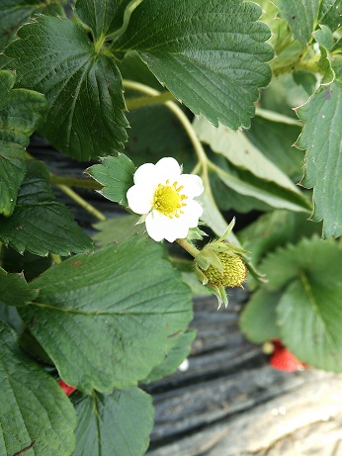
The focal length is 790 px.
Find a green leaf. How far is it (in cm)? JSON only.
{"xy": [110, 315], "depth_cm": 27.6}
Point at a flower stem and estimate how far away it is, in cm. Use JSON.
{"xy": [177, 114], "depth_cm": 33.7}
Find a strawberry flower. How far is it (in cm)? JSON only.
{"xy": [166, 199], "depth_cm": 25.2}
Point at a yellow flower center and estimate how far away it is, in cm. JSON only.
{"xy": [169, 199], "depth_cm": 25.1}
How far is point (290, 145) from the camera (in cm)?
38.7
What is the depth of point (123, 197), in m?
0.244
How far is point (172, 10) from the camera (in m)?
0.258
